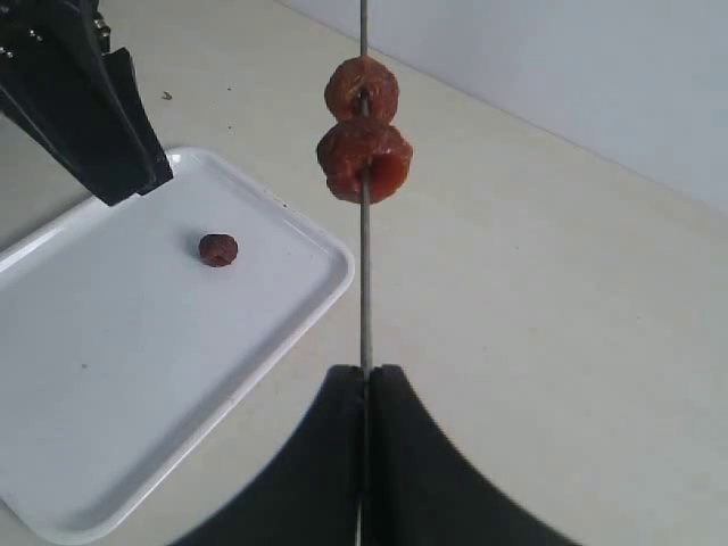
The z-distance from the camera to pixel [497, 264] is 18 inches.
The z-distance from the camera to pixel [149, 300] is 15 inches.
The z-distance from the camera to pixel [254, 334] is 15 inches.
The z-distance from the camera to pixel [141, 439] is 13 inches.
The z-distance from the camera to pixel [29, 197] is 17 inches.
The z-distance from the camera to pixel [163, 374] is 14 inches.
